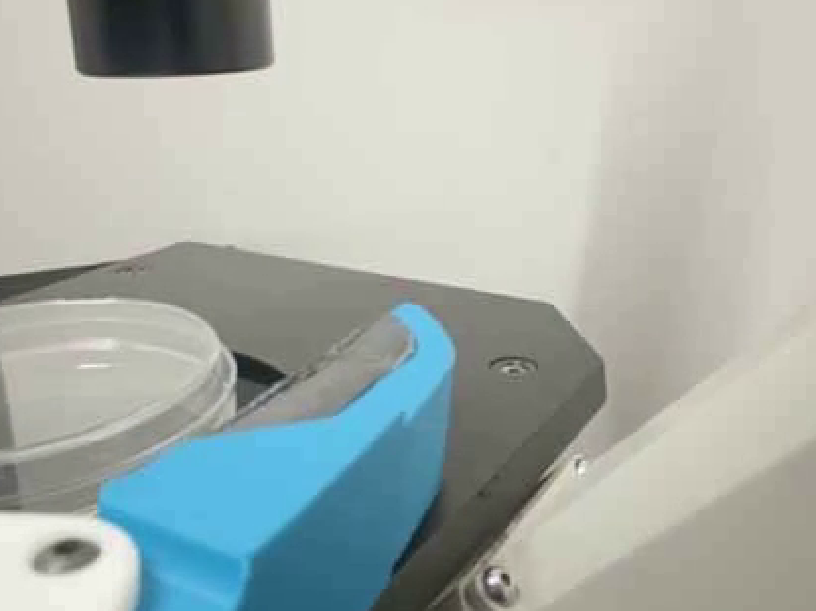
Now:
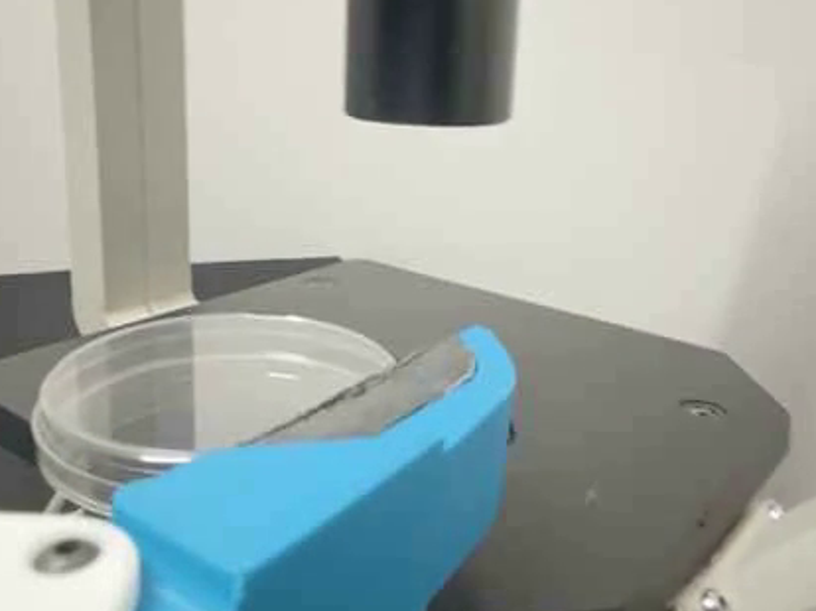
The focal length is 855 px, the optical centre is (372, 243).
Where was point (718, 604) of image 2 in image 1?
[501, 581]
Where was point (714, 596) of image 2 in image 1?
[497, 573]
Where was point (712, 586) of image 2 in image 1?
[496, 562]
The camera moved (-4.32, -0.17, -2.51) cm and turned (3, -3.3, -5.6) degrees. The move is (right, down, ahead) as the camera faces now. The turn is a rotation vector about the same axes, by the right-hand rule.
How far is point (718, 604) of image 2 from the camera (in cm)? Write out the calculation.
Match in image 1: (501, 581)
Lens distortion: small
With the camera's turn undone = (501, 581) rotated by (-3, 3.3, 5.6) degrees = (518, 651)
Parallax in x = 518 - 718 = -200 px
Pixels from centre = 518 - 372 = 146 px
Depth = (focal length * move right - pixels from centre * move ahead) / parallax = (855 * (-4.32) - 146 * (-2.51)) / (-200) = (-3693.6 - (-366.46)) / (-200) = -3327.14 / (-200) = 16.6 cm
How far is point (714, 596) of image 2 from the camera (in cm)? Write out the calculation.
Match in image 1: (497, 573)
Lens distortion: small
With the camera's turn undone = (497, 573) rotated by (-3, 3.3, 5.6) degrees = (515, 642)
Parallax in x = 515 - 714 = -199 px
Pixels from centre = 515 - 372 = 143 px
Depth = (focal length * move right - pixels from centre * move ahead) / parallax = (855 * (-4.32) - 143 * (-2.51)) / (-199) = (-3693.6 - (-358.93)) / (-199) = -3334.67 / (-199) = 16.8 cm
